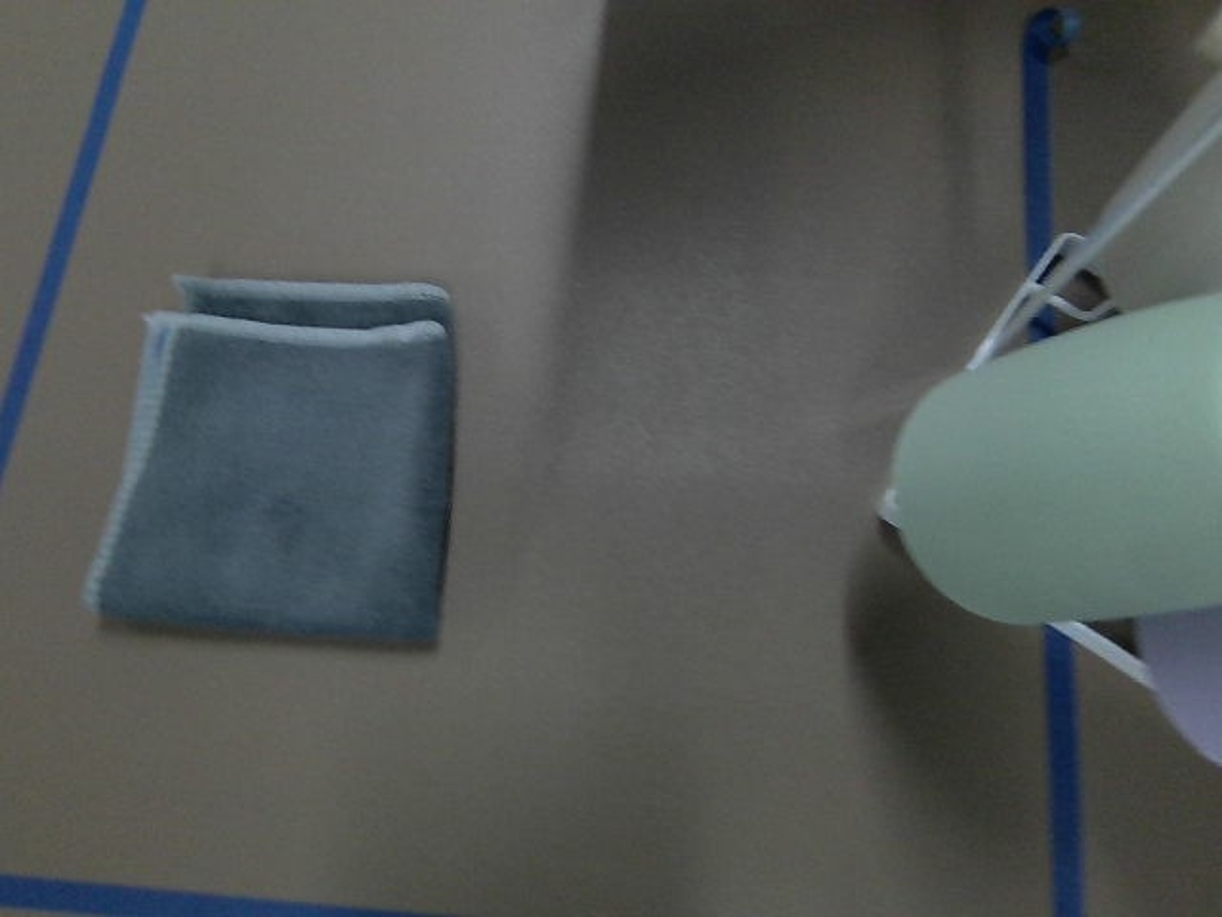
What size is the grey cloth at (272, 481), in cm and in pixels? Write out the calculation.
Actual size ≈ 13.4 cm
Endpoints: (262, 630), (286, 283)
Apparent size = √((286 − 262)² + (630 − 283)²) = 348 px
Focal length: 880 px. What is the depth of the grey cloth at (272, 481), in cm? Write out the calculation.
Distance from the camera = focal length × actual size / apparent size = 880 × 13.4 / 348 = 33.9 cm
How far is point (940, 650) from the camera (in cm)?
30.8
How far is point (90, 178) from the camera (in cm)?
37.6
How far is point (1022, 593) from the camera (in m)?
0.227
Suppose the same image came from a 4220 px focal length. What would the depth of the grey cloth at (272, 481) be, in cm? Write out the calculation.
Distance from the camera = focal length × actual size / apparent size = 4220 × 13.4 / 348 = 162.5 cm
